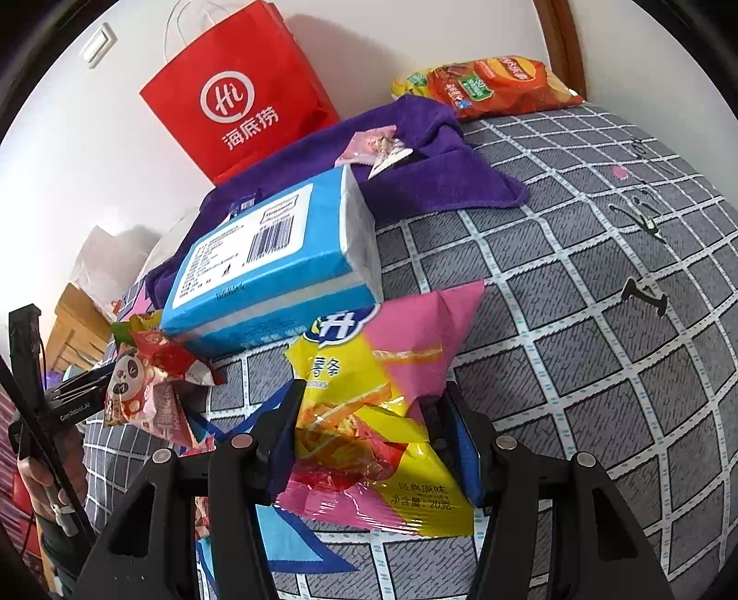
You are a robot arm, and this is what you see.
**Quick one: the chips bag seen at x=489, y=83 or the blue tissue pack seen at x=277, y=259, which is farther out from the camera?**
The chips bag lies farther out.

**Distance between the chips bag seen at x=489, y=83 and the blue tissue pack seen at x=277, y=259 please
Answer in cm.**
It comes to 32.0cm.

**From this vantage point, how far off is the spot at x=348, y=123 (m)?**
0.312m.

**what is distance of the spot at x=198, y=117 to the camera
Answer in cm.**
28.2cm or so.

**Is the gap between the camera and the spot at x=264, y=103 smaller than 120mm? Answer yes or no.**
no

